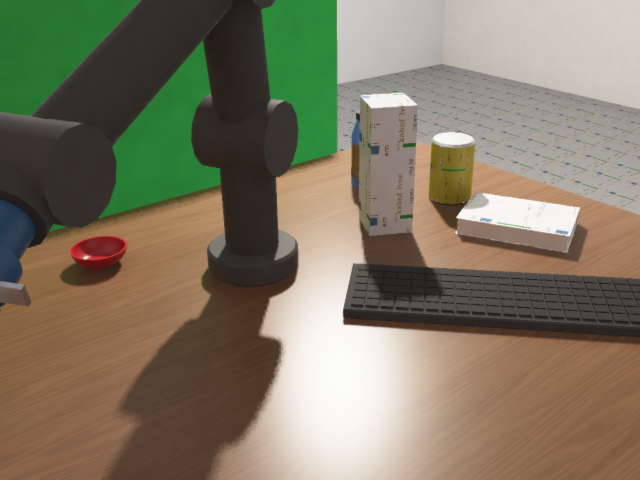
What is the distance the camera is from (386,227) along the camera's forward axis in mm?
1147

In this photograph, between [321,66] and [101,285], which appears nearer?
[101,285]

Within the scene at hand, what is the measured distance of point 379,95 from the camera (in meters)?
1.122

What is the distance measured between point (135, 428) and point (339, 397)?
215 mm

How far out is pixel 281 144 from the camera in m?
0.957

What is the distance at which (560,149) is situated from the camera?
366.7cm

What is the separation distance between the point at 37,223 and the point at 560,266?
72.0cm

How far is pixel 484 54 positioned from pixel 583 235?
4.280 metres

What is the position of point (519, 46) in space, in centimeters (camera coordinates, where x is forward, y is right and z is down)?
(488.6, 134.1, -130.1)

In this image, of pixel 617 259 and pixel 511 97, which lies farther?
pixel 511 97

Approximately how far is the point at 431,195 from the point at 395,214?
0.503 feet

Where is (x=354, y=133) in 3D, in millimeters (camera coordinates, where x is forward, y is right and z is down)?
(1301, 62, -191)

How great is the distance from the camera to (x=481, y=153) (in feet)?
11.902

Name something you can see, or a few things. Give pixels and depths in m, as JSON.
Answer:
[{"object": "can", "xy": [451, 168], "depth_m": 1.222}, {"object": "bowl", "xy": [98, 251], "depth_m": 1.097}]

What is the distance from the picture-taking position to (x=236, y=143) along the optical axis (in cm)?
92.8

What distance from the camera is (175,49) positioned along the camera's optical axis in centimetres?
77.3

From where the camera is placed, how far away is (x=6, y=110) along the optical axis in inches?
51.12

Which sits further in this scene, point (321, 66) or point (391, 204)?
point (321, 66)
